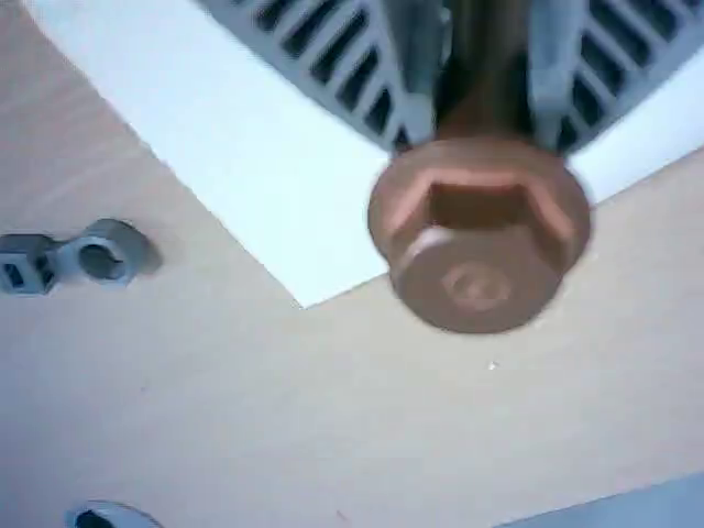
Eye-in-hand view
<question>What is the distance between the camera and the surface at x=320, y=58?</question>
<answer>Roughly 7.5 cm from the viewpoint.</answer>
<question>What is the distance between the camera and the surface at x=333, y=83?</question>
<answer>Roughly 7.6 cm from the viewpoint.</answer>
